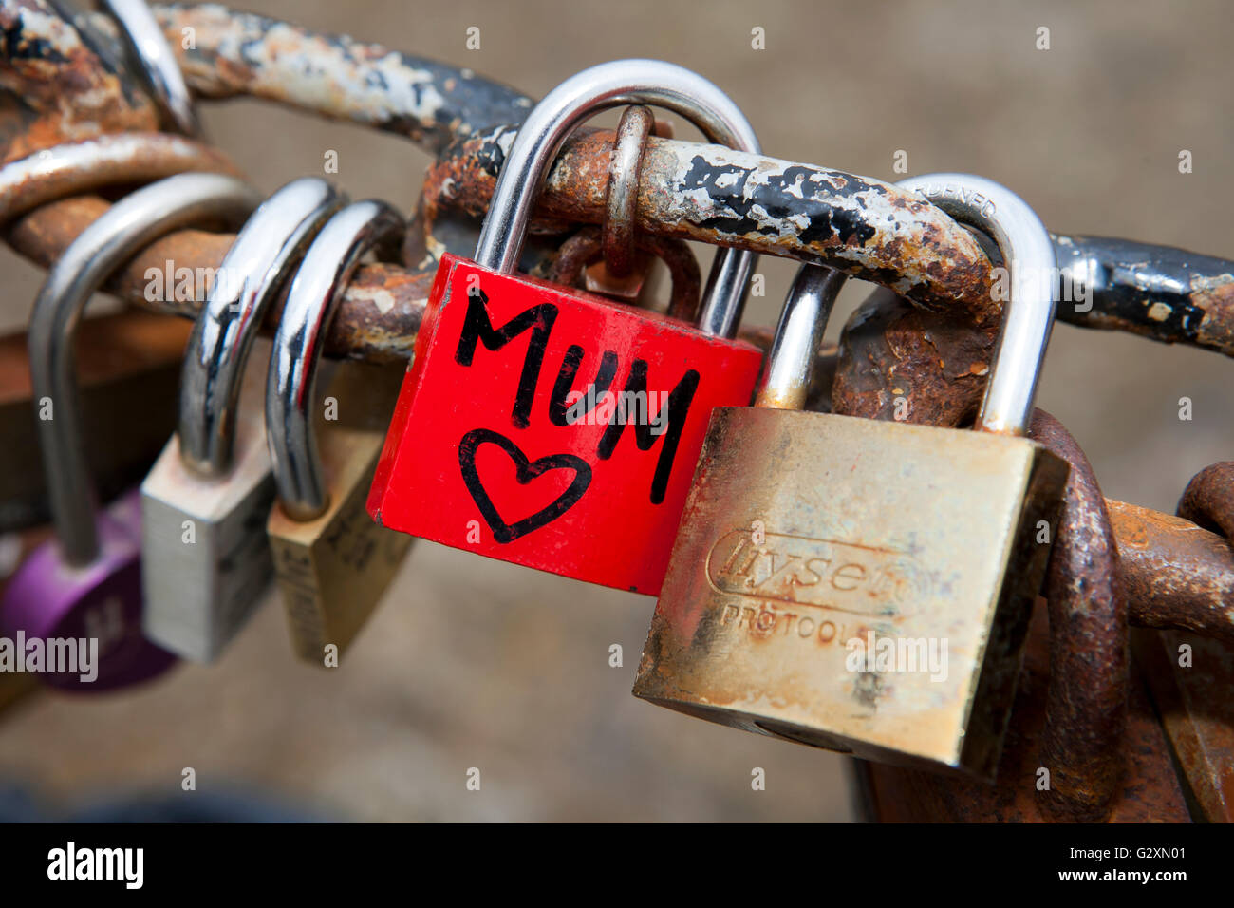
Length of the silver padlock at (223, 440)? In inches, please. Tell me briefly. Around 2.9 inches, longest side.
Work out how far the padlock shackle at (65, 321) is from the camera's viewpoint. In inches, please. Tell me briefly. 7.3 inches from the camera.
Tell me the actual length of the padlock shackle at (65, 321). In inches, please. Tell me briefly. It measures roughly 2.2 inches.
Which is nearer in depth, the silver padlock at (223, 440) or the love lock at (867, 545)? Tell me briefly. The love lock is closer.
